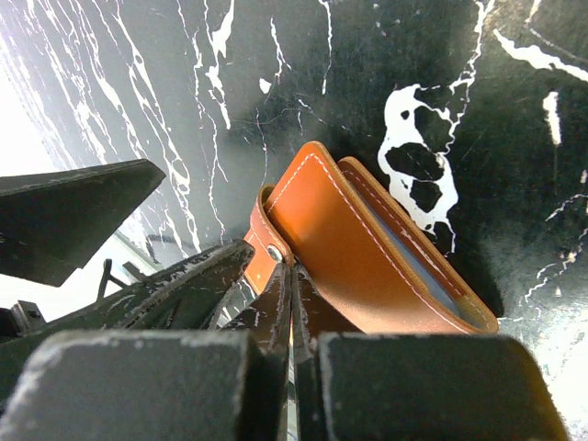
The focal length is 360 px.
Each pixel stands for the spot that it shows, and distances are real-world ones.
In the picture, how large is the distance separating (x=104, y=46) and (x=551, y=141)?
9.04 inches

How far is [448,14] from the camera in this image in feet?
0.259

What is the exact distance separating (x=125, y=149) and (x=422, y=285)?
0.244m

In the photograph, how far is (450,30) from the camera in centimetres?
8.0

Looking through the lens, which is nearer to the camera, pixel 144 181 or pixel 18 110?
pixel 144 181

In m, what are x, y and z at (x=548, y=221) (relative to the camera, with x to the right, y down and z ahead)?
(0.060, -0.001, 0.086)

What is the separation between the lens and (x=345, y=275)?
0.122 meters

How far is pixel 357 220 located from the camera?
0.353 ft

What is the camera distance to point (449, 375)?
3.2 centimetres

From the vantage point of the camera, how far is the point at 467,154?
91mm

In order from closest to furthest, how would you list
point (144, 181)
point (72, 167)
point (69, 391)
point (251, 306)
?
point (69, 391) → point (251, 306) → point (144, 181) → point (72, 167)

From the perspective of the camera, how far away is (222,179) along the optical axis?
0.187 meters

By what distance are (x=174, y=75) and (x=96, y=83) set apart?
11.0 centimetres

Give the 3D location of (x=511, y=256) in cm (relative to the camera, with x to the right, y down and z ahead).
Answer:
(5.8, 0.9, 9.7)

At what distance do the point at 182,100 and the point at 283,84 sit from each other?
0.074 metres

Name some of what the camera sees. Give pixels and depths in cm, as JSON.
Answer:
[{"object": "thin credit card", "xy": [415, 268], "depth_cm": 10.9}]

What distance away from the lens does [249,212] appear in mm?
184

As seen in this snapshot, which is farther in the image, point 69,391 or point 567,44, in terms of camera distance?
point 567,44
